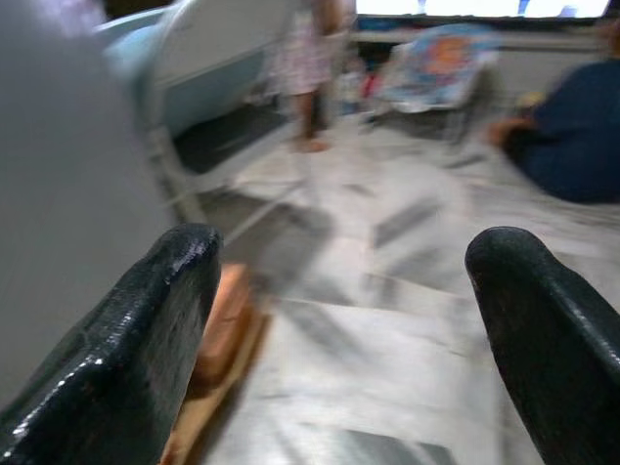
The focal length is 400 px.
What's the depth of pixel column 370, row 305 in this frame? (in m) 1.018m
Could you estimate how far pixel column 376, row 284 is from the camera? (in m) 1.071m
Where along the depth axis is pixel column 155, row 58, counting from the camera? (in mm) 657mm
